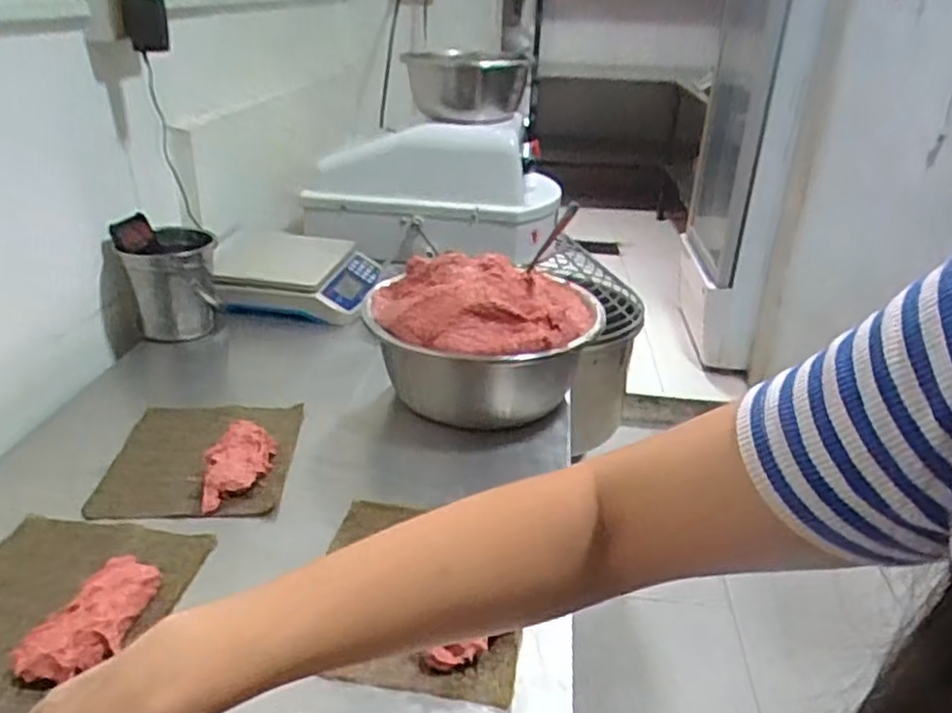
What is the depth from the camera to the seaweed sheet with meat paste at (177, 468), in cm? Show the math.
Edge pixels: (83, 515), (302, 405)
Physical size across the view: about 26.1 cm
Apparent size = sqrt((302 - 83)^2 + (515 - 405)^2) = 245 px
Focal length: about 730 px
Depth = focal length * physical size / apparent size = 730 * 26.1 / 245 = 77.8 cm
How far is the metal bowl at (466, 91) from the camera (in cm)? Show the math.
Edge pixels: (400, 57), (531, 66)
Physical size across the view: about 25.0 cm
Apparent size = sqrt((531 - 400)^2 + (66 - 57)^2) = 131 px
Depth = focal length * physical size / apparent size = 730 * 25.0 / 131 = 139.3 cm
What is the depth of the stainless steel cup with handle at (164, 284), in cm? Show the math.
Edge pixels: (164, 227), (164, 342)
Physical size across the view: about 16.6 cm
Apparent size = 342 - 227 = 115 px
Depth = focal length * physical size / apparent size = 730 * 16.6 / 115 = 105.4 cm
